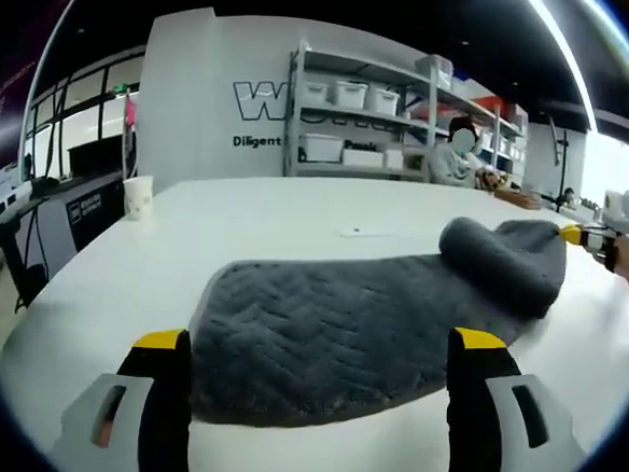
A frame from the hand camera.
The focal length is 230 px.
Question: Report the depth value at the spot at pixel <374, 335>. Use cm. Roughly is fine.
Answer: roughly 15 cm

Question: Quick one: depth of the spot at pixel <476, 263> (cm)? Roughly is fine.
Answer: roughly 23 cm

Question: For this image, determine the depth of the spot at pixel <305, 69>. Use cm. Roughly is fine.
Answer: roughly 206 cm

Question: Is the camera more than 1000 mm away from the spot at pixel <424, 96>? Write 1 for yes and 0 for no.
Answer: 1

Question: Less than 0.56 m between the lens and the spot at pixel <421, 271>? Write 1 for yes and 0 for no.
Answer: 1

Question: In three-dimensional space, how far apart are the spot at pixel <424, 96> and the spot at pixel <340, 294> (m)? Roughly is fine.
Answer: roughly 3.46 m

